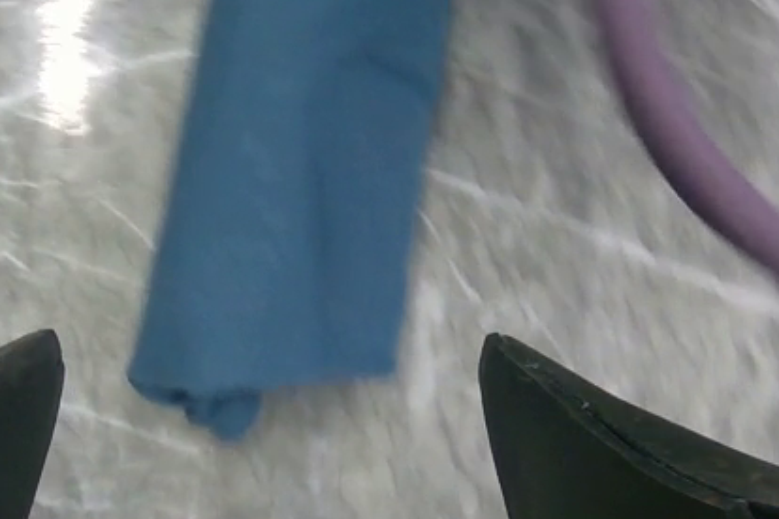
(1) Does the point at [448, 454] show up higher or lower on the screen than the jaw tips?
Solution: lower
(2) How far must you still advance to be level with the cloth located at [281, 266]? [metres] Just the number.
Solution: 0.044
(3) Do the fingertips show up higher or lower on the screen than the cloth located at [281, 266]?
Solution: lower
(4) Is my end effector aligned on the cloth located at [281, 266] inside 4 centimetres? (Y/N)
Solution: Y
